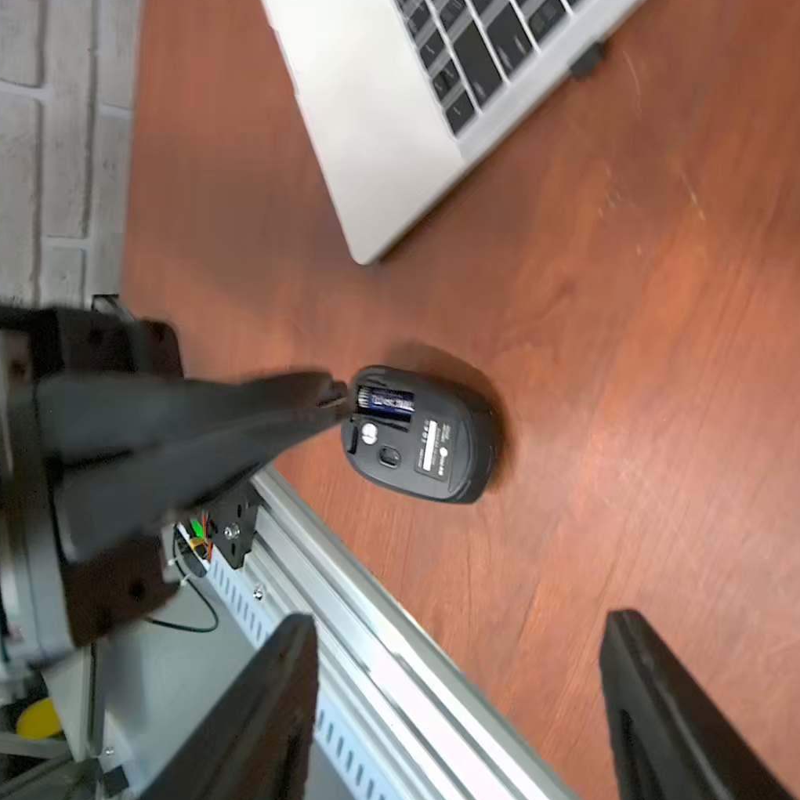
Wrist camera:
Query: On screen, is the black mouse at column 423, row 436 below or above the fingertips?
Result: Above.
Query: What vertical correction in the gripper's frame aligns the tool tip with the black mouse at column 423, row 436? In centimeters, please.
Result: 7.1 centimeters down.
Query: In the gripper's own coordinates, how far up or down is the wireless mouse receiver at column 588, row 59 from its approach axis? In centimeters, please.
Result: 9.0 centimeters up.
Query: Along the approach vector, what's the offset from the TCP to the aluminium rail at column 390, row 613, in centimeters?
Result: Roughly 16.9 centimeters.
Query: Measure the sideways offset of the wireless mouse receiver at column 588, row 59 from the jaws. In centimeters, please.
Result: 4.7 centimeters right.
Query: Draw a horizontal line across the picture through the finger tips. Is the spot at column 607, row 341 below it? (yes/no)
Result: No.
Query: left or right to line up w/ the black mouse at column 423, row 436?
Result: Left.
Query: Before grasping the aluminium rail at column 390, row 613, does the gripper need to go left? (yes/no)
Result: Yes.
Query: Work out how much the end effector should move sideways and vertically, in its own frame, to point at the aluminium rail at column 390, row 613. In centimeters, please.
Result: 5.6 centimeters left, then 20.6 centimeters down.
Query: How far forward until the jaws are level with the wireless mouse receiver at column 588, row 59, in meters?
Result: Roughly 0.190 meters.
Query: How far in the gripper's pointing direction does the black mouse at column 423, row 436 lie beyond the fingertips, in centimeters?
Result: Roughly 16.1 centimeters.
